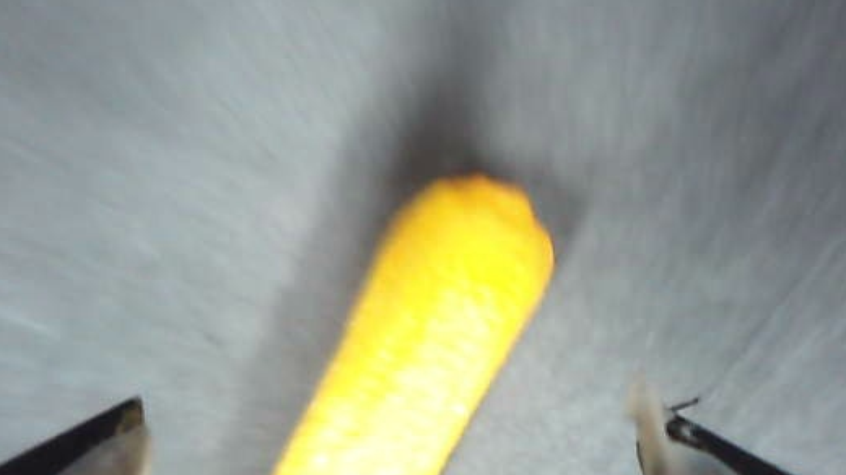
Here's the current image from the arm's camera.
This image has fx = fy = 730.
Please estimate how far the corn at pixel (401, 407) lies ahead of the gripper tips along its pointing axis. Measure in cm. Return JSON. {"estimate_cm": 3.7}
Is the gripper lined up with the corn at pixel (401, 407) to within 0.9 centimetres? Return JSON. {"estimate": false}
